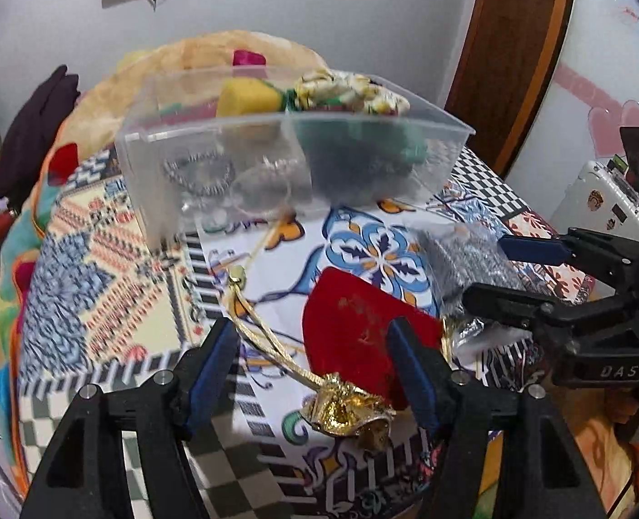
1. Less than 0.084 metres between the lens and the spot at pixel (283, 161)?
no
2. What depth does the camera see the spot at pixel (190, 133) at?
approximately 0.11 metres
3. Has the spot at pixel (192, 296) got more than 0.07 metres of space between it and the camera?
yes
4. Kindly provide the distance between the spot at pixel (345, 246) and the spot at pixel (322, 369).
approximately 0.09 metres
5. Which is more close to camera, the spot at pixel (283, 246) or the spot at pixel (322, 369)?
the spot at pixel (322, 369)
